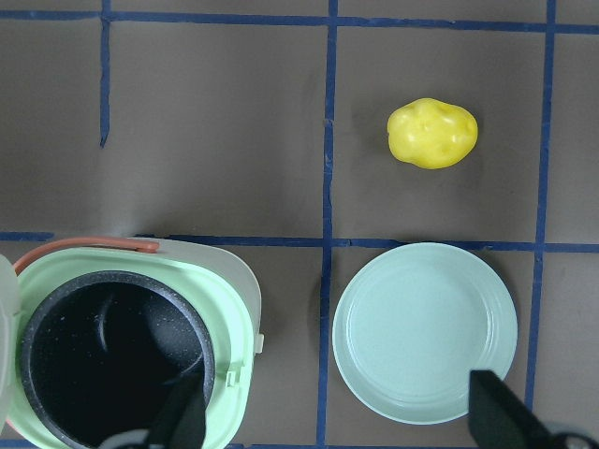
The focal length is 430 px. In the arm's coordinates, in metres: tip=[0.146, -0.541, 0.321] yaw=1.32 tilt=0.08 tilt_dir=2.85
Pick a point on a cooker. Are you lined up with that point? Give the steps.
Cooker: pixel (229, 327)
Going straight down, the gripper lands at: (312, 273)
Error right in the picture ≈ -0.064 m
Error up in the picture ≈ -0.015 m
Picture right, in the arm's axes = (cos(yaw), sin(yaw)) = (cos(1.32), sin(1.32)) = (0.248, 0.969)
Picture up, in the arm's axes = (-sin(yaw), cos(yaw)) = (-0.969, 0.248)
Move = error right × picture right + error up × picture up = -0.064 × (0.248, 0.969) + (-0.015) × (-0.969, 0.248) = (-0.001, -0.066) m
Goal = tip + move = (0.146, -0.541) + (-0.001, -0.066) = (0.145, -0.607) m
Distance to move = √((-0.001)² + (-0.066)²) = 0.066 m
Lined up (within 0.02 m)? 0.066 ≥ 0.02, so no
